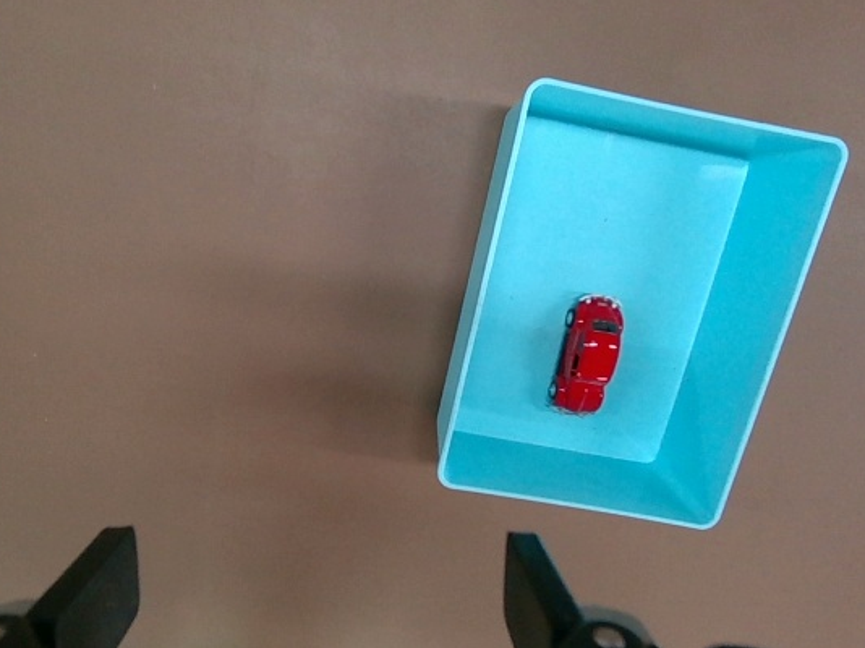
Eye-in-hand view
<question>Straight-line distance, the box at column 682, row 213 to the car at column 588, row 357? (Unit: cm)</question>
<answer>It's about 15.7 cm.</answer>
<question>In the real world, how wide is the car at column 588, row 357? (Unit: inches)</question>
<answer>1.8 in, roughly.</answer>
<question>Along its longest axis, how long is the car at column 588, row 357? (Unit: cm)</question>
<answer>around 10.7 cm</answer>
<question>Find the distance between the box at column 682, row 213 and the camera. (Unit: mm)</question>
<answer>562 mm.</answer>
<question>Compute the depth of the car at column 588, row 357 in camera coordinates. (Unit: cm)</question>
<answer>About 55.3 cm from the camera.</answer>
